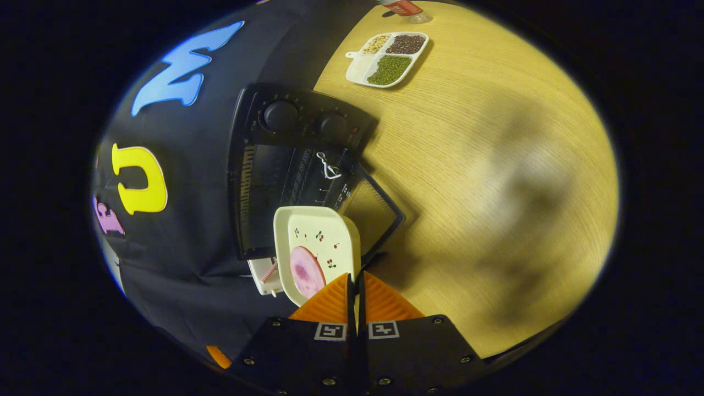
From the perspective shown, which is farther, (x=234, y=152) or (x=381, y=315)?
(x=234, y=152)

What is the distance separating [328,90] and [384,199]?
1.120 feet

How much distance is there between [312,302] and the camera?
0.09 meters

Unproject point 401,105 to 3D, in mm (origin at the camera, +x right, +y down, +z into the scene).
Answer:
(67, -153, 202)

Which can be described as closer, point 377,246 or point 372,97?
point 377,246

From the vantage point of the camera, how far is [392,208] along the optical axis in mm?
178

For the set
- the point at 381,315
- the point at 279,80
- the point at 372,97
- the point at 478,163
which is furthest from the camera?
the point at 279,80

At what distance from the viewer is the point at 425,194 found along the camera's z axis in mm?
197

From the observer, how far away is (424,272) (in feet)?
0.65

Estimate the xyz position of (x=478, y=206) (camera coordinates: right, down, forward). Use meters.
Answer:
(0.128, 0.005, 0.148)

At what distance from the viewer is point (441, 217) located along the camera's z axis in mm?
183

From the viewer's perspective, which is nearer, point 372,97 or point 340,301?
point 340,301

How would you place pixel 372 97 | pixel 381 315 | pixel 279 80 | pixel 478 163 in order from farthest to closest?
pixel 279 80, pixel 372 97, pixel 478 163, pixel 381 315

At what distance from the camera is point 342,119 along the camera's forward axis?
0.19 m

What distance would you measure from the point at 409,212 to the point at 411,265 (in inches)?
3.25

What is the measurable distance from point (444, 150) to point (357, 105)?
18.7 centimetres

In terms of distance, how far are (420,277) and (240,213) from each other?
0.933 ft

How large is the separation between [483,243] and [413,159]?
13.9 cm

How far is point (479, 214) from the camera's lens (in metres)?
0.15

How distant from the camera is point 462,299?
15.2cm

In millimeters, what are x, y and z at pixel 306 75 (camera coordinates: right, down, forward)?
(-123, -380, 332)

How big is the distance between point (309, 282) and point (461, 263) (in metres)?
0.18

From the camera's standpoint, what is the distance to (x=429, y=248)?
0.19m
